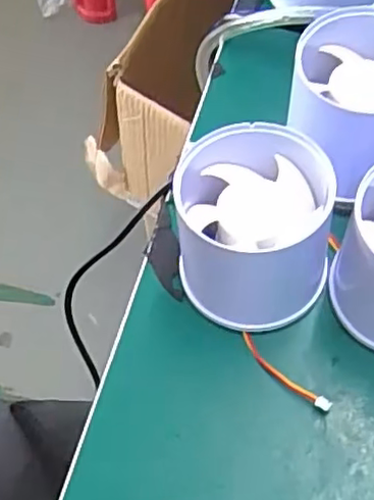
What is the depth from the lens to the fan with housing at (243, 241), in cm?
23.7
